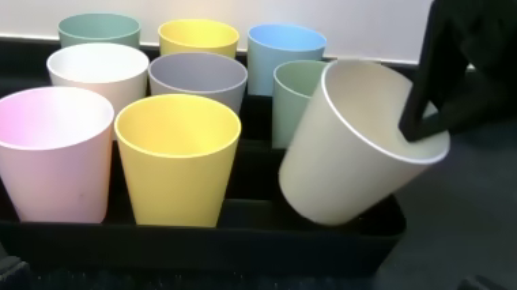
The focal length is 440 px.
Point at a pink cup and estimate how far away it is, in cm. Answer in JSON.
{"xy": [45, 125], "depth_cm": 28.9}
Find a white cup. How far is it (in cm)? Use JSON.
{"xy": [351, 162], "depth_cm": 23.9}
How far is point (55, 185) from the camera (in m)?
0.251
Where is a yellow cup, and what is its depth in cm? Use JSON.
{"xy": [178, 130], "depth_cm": 29.6}
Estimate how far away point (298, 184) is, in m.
0.275
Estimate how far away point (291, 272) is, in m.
0.284
